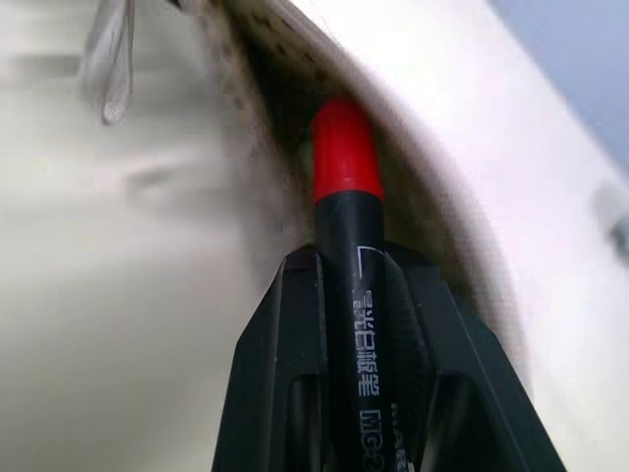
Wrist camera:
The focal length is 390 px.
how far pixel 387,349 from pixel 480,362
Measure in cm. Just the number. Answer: 2.0
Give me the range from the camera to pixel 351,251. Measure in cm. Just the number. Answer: 8.5
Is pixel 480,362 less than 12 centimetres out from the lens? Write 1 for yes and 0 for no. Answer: 1
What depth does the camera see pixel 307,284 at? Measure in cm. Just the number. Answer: 7.4
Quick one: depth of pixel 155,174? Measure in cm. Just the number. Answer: 17.4
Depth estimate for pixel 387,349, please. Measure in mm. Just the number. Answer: 76
